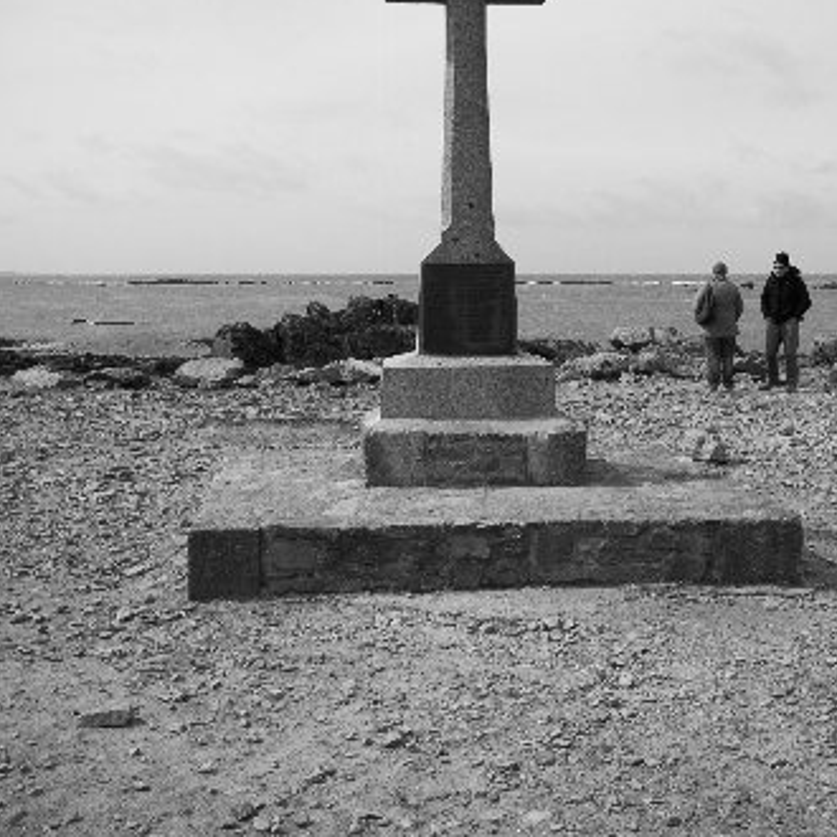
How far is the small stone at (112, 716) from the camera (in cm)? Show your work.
Edge pixels: (77, 722), (139, 718)
Real size ≈ 24.2 cm
Size in the image = √((139 − 77)² + (722 − 718)²) = 62 px
Focal length ≈ 1130 px
Distance from the camera = focal length × real size ÷ size in the image = 1130 × 24.2 ÷ 62 = 441.1 cm
